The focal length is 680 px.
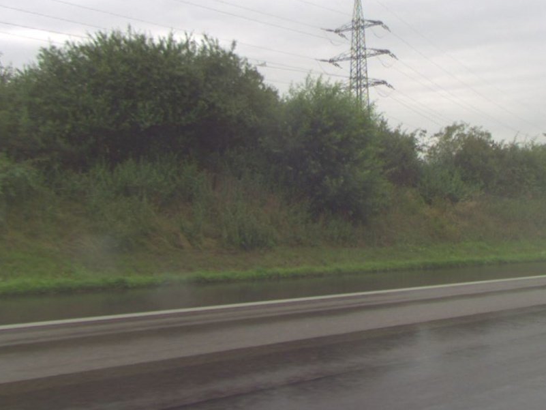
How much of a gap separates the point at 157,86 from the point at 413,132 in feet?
42.4

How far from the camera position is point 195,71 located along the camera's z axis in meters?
21.8

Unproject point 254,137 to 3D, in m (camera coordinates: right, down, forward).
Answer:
(-0.66, -2.38, 24.96)

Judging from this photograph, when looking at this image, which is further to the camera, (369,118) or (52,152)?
(369,118)

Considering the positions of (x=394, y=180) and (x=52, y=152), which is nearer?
(x=52, y=152)

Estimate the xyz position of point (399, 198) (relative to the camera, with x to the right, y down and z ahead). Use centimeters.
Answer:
(500, -23, 2650)

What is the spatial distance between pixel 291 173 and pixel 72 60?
793 cm

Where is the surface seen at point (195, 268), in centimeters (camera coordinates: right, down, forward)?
(-201, 158, 1762)

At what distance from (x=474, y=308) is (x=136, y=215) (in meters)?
11.2

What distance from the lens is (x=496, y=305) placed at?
10.8 meters

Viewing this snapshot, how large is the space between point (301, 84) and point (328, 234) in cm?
671

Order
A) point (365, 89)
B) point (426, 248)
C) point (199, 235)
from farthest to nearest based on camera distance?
point (365, 89)
point (426, 248)
point (199, 235)

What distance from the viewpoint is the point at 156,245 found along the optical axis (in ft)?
59.3

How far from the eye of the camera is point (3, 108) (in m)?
19.8

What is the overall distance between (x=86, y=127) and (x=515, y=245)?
16.8 m

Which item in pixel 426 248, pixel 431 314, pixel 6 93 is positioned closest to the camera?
pixel 431 314

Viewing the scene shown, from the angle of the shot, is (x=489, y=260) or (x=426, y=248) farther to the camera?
(x=426, y=248)

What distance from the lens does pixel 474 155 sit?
31012mm

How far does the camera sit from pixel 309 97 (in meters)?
25.7

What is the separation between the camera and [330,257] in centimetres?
2042

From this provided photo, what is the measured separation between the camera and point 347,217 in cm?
2315

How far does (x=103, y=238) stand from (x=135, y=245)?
88 centimetres

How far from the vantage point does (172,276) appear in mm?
14815
